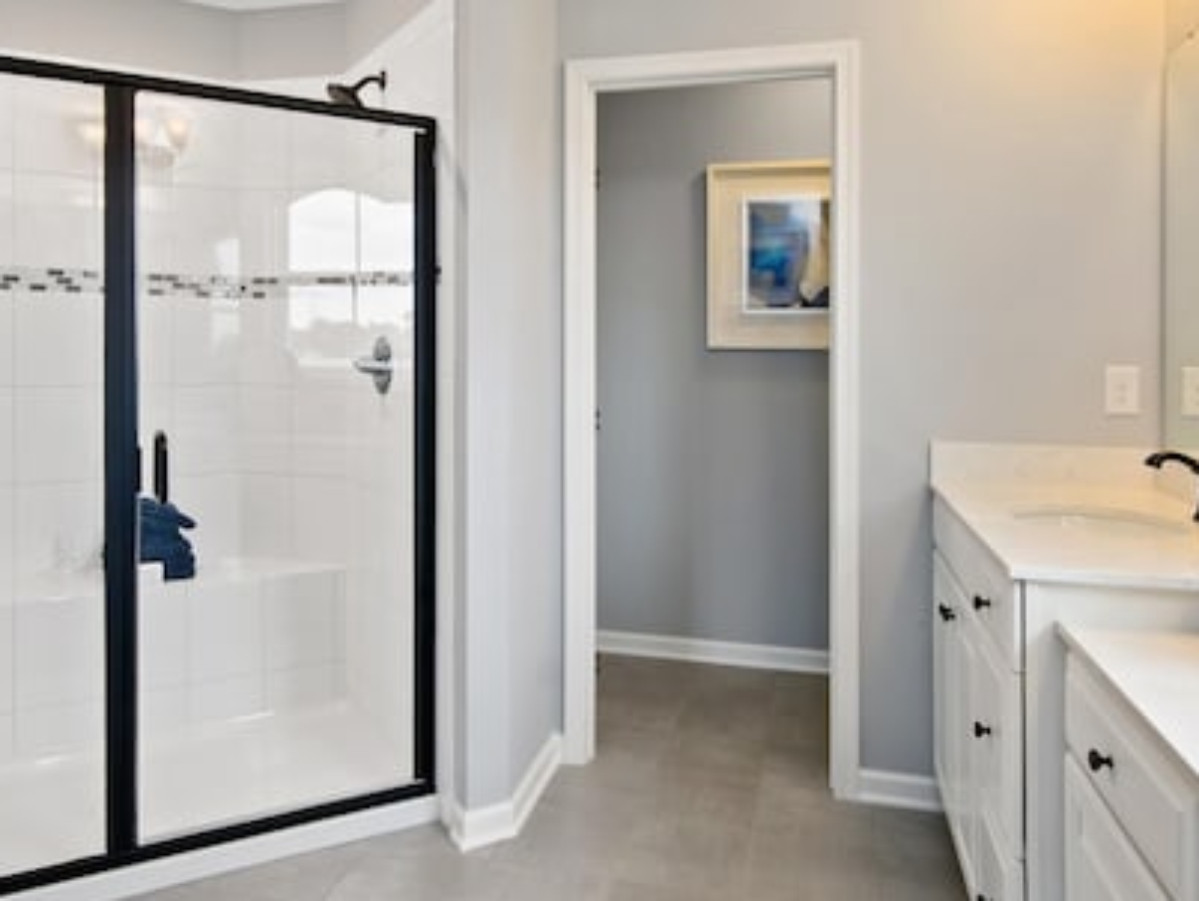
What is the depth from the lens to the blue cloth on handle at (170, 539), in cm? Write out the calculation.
Edges: (166, 501), (167, 581)
Actual span across the view ~ 22.2 cm
Apparent span = sqrt((167 - 166)**2 + (581 - 501)**2) = 80 px
Focal length ~ 920 px
Distance = focal length * actual span / apparent span = 920 * 22.2 / 80 = 255.3 cm
